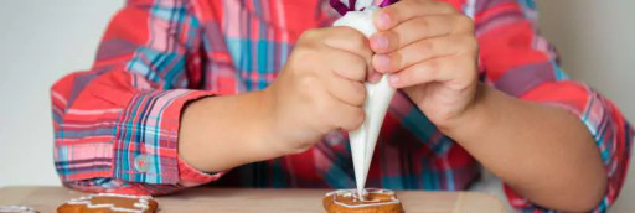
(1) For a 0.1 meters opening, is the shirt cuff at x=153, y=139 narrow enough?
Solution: yes
